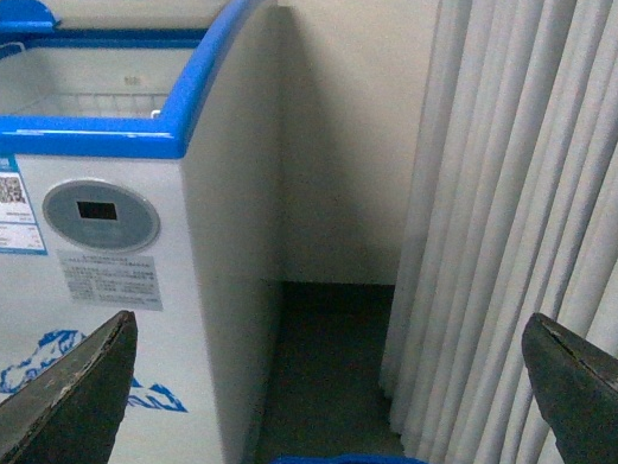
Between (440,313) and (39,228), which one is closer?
(39,228)

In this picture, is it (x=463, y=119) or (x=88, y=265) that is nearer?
(x=88, y=265)

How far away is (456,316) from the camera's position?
73.7 cm

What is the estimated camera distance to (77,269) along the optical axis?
50.0 centimetres

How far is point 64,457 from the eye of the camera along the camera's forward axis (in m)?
0.072

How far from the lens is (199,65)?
50.4cm

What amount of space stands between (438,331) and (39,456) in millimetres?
796

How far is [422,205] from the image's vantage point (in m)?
0.837

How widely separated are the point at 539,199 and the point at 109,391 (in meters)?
0.490

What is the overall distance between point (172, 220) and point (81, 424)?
0.397 m

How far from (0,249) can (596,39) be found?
2.019 feet

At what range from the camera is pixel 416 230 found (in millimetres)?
871

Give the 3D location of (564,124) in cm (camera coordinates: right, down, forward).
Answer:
(23.7, -10.1, 44.6)

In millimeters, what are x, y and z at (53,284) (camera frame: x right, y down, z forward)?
(-285, 58, 514)

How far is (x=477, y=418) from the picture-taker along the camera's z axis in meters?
0.696

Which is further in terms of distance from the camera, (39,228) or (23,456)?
(39,228)

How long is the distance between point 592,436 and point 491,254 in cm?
56.3

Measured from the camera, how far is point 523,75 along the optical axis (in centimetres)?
50.6

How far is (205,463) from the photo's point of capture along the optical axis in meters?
0.670

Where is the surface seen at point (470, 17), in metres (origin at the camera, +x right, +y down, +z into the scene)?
(0.214, -0.286, 0.630)

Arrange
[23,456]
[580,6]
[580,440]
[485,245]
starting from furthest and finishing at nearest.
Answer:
[485,245]
[580,6]
[580,440]
[23,456]

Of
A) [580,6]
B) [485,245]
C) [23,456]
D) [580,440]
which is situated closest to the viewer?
[23,456]

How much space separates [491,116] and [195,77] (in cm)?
35.9
